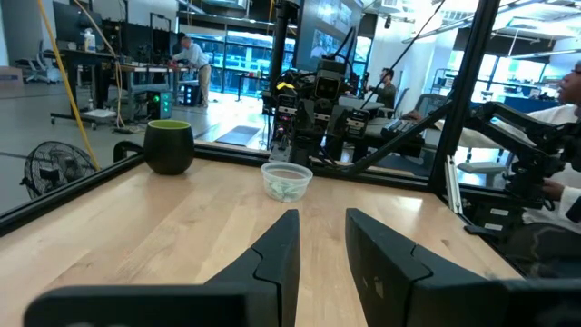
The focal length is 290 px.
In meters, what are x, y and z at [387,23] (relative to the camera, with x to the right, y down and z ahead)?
(1.550, -2.357, 4.801)

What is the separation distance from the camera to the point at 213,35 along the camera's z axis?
499.3 cm

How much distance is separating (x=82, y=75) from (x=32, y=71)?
1.732 m

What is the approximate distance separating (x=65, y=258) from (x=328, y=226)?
14.57 inches

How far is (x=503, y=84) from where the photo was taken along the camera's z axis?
14.972 feet

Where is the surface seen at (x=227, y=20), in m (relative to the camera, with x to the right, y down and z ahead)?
(-1.106, -2.466, 4.934)

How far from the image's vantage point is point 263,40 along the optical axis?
4898 mm

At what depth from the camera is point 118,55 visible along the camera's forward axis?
395.0 cm

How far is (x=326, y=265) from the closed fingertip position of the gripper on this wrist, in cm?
31.6

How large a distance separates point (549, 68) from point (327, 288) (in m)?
5.884

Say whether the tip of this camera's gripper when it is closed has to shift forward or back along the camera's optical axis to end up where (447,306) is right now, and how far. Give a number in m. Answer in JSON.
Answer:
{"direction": "back", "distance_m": 0.062}

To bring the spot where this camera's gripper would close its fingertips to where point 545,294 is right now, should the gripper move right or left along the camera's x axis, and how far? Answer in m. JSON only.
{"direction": "right", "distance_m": 0.020}

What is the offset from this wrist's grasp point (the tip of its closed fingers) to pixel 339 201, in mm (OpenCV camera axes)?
(88, 55, 517)

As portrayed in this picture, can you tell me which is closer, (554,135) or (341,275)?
(341,275)

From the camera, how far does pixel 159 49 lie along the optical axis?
471.4cm

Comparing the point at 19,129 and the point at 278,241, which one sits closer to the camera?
the point at 278,241

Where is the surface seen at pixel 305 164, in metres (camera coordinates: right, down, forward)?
(0.032, -0.004, 0.756)

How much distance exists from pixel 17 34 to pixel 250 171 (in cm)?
615.5

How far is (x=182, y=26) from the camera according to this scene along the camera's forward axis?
4.997m

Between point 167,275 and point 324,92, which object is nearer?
point 167,275

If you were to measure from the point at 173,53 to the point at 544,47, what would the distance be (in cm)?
586.7

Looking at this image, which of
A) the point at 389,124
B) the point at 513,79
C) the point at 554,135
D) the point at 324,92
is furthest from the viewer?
the point at 513,79

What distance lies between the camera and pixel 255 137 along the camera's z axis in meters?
4.565

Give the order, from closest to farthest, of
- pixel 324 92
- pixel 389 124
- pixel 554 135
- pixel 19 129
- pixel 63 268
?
1. pixel 63 268
2. pixel 324 92
3. pixel 554 135
4. pixel 389 124
5. pixel 19 129

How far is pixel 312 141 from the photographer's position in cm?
74.3

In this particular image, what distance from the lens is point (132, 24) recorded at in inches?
169.40

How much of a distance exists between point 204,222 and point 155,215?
7.8cm
